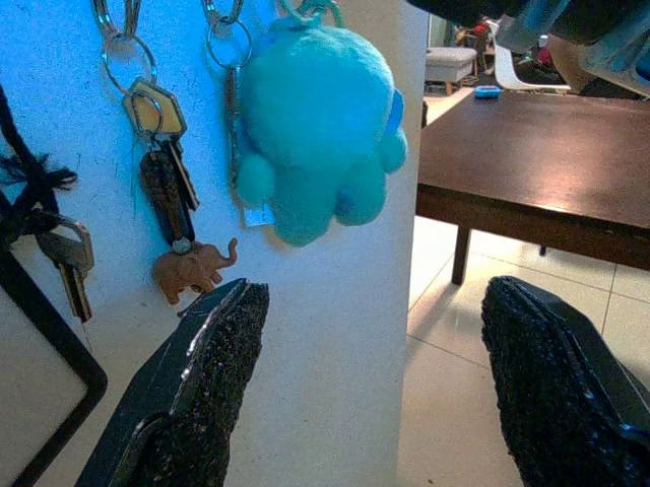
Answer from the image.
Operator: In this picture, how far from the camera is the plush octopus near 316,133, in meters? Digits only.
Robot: 0.168
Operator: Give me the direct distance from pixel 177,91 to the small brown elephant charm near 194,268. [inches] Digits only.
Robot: 2.5
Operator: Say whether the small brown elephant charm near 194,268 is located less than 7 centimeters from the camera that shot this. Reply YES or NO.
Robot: NO
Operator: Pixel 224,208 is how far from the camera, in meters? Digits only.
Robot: 0.176
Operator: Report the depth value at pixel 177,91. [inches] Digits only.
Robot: 5.7
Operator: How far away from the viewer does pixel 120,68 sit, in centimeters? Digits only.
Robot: 12.7
